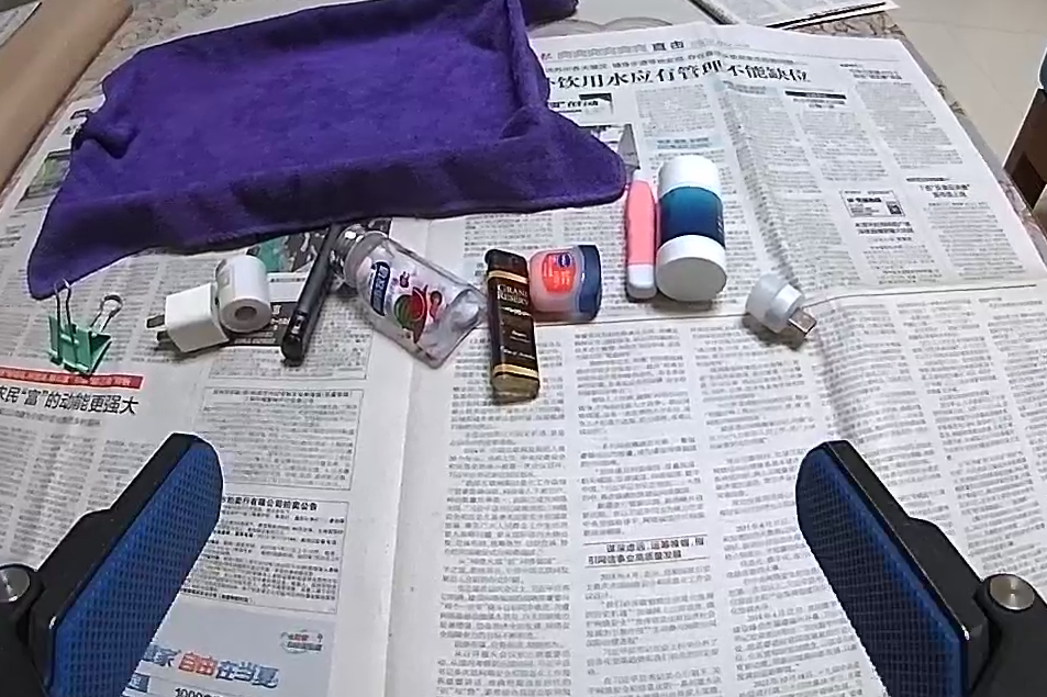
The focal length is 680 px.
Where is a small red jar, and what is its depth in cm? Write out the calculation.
Location: (561, 283)
Opposite edges: (565, 247), (565, 322)
Size in pixels = 322 − 247 = 75 px
True size ≈ 3.8 cm
Depth = focal length × true size / size in pixels = 680 × 3.8 / 75 = 34.5 cm
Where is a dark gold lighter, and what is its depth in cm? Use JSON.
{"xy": [511, 340], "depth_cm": 31.7}
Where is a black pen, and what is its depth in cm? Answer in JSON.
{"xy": [309, 307], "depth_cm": 33.7}
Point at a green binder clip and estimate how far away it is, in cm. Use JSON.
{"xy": [79, 337], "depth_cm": 35.3}
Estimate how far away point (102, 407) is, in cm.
32.0
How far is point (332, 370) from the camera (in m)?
0.33
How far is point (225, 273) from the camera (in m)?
0.34
